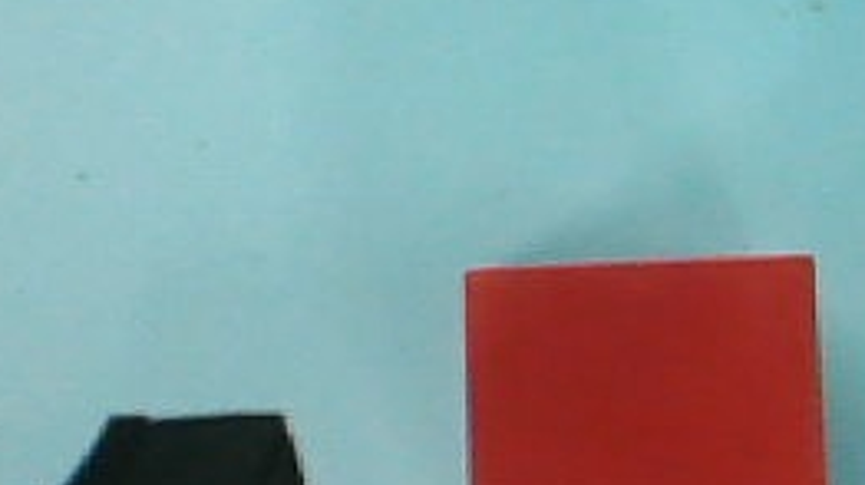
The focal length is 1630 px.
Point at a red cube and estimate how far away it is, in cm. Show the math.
Position in the image: (645, 397)
Endpoints: (468, 453), (825, 437)
Apparent span = √((825 − 468)² + (453 − 437)²) = 357 px
Real span ≈ 3.6 cm
Distance = focal length × real span ÷ apparent span = 1630 × 3.6 ÷ 357 = 16.4 cm
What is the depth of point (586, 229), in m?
0.200
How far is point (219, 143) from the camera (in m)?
0.197
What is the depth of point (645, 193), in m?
0.201
